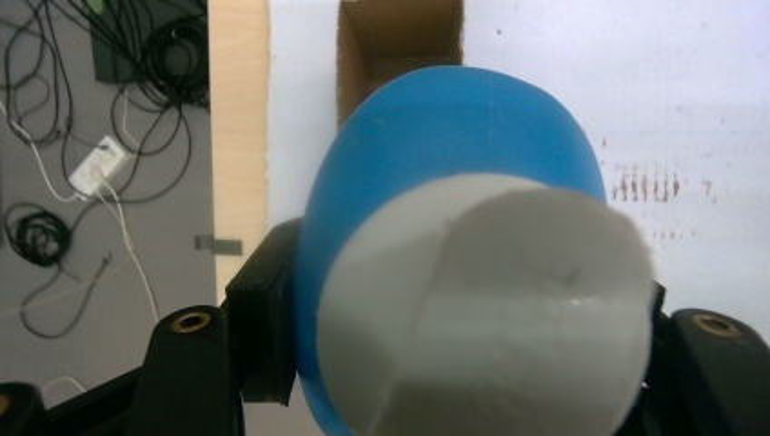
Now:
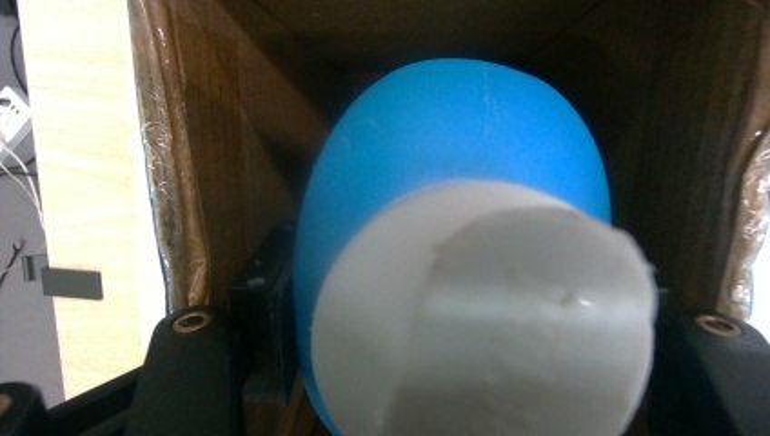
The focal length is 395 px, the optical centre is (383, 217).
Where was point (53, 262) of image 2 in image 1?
[217, 236]
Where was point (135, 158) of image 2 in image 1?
[263, 180]
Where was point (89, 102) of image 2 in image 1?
[242, 154]
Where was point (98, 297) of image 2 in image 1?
[240, 253]
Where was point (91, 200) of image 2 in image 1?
[239, 202]
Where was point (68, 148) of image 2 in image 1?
[229, 176]
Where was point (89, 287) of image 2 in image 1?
[235, 248]
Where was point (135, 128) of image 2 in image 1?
[264, 165]
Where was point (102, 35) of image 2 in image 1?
[250, 122]
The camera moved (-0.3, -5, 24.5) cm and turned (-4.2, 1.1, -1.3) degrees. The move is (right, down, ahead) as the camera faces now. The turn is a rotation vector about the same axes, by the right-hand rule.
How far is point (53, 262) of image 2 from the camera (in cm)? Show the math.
In image 1: (217, 236)
Lens distortion: small
Without the rotation = (217, 236) rotated by (4.2, -1.1, 1.3) degrees = (208, 203)
Parallax in x = 208 - 53 = 155 px
Pixels from centre = 208 - 383 = -175 px
Depth = (focal length · move right - pixels from centre · move ahead) / parallax = (395 · (-0.3) - (-175) · 24.5) / 155 = (-118.5 - (-4287.5)) / 155 = 4169 / 155 = 26.9 cm
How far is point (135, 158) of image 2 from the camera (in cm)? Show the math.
In image 1: (263, 180)
Lens distortion: small
Without the rotation = (263, 180) rotated by (4.2, -1.1, 1.3) degrees = (255, 147)
Parallax in x = 255 - 135 = 120 px
Pixels from centre = 255 - 383 = -128 px
Depth = (focal length · move right - pixels from centre · move ahead) / parallax = (395 · (-0.3) - (-128) · 24.5) / 120 = (-118.5 - (-3136)) / 120 = 3017.5 / 120 = 25.1 cm
